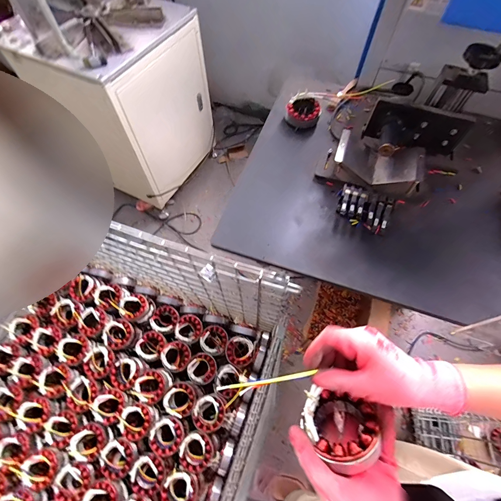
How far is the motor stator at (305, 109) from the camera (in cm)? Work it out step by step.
Opposite edges: (285, 112), (321, 112)
Actual size ≈ 9.3 cm
Size in the image = 321 − 285 = 36 px
Focal length ≈ 290 px
Depth = focal length × actual size ÷ size in the image = 290 × 9.3 ÷ 36 = 74.9 cm
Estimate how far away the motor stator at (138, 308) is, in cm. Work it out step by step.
Opposite edges: (118, 308), (154, 308)
Actual size ≈ 11.7 cm
Size in the image = 154 − 118 = 36 px
Depth = focal length × actual size ÷ size in the image = 290 × 11.7 ÷ 36 = 94.2 cm
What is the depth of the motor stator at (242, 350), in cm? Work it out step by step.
Opposite edges: (240, 336), (240, 368)
Actual size ≈ 10.2 cm
Size in the image = 368 − 336 = 32 px
Depth = focal length × actual size ÷ size in the image = 290 × 10.2 ÷ 32 = 92.4 cm
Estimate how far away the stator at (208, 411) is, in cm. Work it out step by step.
Opposite edges: (208, 394), (208, 434)
Actual size ≈ 10.8 cm
Size in the image = 434 − 394 = 40 px
Depth = focal length × actual size ÷ size in the image = 290 × 10.8 ÷ 40 = 78.3 cm
